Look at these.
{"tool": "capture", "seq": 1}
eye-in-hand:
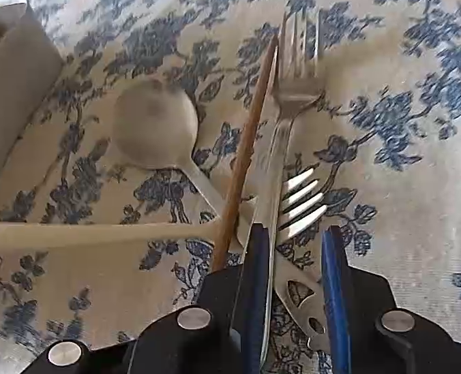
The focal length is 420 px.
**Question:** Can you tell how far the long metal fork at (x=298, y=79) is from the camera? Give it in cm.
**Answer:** 20.8cm

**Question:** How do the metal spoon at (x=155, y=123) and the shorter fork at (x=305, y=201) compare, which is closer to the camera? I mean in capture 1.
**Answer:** the shorter fork

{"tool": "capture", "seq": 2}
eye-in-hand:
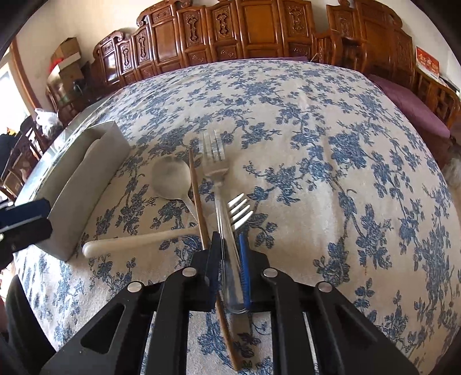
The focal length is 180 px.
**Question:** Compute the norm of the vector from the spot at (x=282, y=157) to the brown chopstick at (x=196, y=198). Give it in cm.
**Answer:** 9.6cm

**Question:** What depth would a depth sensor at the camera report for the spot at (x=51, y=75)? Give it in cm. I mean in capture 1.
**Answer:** 26.9cm

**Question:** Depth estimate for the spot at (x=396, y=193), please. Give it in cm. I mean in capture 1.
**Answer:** 15.9cm

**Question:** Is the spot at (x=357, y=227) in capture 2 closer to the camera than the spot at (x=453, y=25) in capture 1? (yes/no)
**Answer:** yes

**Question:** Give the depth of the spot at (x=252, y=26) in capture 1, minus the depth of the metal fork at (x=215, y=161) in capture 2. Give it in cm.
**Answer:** 5.5cm

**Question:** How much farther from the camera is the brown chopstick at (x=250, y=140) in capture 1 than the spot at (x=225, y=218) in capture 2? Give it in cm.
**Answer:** 4.4cm

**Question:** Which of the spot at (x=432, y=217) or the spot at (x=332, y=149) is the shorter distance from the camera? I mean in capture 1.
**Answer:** the spot at (x=432, y=217)

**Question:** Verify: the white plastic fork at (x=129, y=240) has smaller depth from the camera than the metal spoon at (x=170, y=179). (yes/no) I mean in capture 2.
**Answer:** yes

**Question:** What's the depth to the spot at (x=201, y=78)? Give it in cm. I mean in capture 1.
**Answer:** 22.8cm

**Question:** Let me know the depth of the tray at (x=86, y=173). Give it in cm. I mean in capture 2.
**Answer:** 16.4cm

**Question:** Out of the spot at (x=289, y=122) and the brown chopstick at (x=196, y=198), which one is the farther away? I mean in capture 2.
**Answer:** the spot at (x=289, y=122)

